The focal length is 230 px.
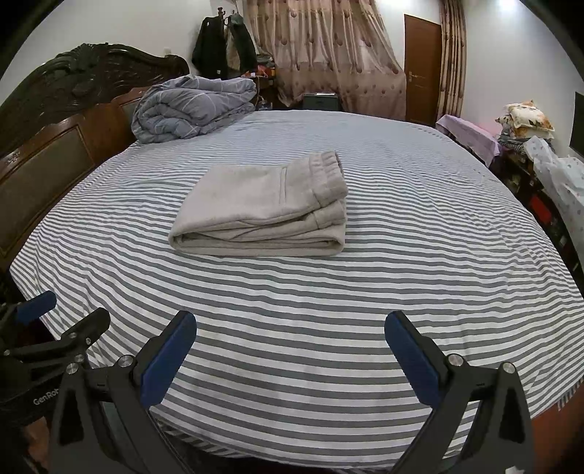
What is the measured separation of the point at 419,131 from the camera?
1012 mm

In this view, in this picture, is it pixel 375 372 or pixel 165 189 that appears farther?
pixel 165 189

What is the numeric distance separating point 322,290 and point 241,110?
136.5 cm

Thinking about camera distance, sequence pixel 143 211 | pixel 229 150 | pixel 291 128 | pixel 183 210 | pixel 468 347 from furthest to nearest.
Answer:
pixel 291 128, pixel 229 150, pixel 143 211, pixel 183 210, pixel 468 347

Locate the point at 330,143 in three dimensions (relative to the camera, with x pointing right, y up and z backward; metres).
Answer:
(0.141, 0.357, -0.707)

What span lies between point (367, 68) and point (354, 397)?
3576 millimetres

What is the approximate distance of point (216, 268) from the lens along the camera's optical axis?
0.308 meters

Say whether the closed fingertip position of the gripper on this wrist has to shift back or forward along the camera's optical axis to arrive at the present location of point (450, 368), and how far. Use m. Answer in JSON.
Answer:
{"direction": "back", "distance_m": 0.071}

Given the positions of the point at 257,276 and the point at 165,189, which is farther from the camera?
the point at 165,189

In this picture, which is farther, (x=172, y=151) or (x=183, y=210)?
(x=172, y=151)

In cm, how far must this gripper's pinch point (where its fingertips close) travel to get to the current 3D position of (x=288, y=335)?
12.6

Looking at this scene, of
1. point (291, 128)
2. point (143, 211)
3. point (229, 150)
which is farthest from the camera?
point (291, 128)

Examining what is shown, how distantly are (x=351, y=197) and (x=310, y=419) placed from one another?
39.2cm

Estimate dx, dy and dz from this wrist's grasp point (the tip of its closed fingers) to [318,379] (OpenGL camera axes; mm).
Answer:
(28, -103, -75)

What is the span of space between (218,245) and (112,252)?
24.0 centimetres

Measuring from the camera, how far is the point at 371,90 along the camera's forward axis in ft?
8.290

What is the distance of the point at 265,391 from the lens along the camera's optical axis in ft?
0.650

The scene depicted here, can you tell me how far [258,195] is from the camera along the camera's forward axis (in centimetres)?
36.9

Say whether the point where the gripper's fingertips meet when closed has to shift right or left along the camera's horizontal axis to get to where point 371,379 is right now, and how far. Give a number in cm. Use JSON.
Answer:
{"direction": "right", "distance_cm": 8.6}

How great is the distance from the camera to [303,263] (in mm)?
313

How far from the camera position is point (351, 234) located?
35.4 cm

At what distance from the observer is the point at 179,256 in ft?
1.069

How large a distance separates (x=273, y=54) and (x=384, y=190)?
331.3 centimetres

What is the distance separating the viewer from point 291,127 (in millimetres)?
883

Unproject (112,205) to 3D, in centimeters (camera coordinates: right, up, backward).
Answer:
(-49.1, 11.4, -47.1)

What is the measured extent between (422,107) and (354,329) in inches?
148.84

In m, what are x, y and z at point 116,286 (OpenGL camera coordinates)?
(-0.282, -0.065, -0.281)
